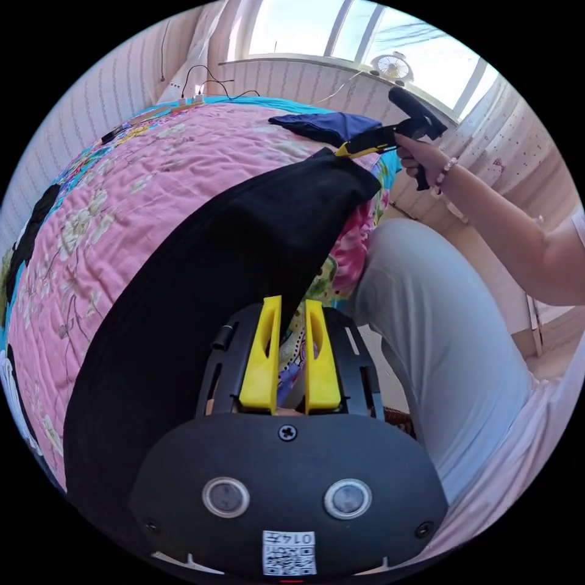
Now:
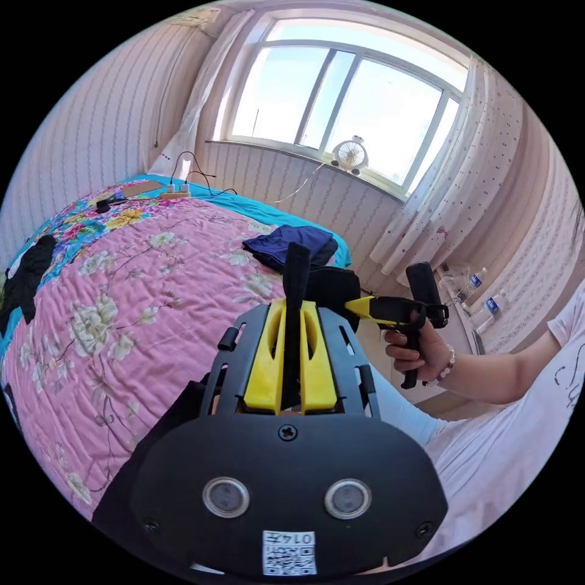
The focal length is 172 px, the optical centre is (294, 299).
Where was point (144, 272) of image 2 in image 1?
[145, 156]
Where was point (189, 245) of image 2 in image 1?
[202, 127]
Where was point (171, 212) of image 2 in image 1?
[183, 116]
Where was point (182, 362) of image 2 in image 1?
[165, 220]
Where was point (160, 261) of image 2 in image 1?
[166, 144]
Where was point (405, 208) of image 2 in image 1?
[459, 130]
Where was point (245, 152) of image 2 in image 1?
[266, 66]
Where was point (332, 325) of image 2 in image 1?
moved
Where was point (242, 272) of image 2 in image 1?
[267, 137]
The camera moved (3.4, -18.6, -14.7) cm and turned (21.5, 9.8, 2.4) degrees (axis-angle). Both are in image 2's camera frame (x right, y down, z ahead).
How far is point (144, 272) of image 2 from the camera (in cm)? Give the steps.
In image 1: (145, 156)
Lens distortion: too large to triangulate
Depth: about 47.2 cm
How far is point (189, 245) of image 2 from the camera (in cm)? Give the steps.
In image 1: (202, 127)
Lens distortion: too large to triangulate
Depth: about 63.2 cm
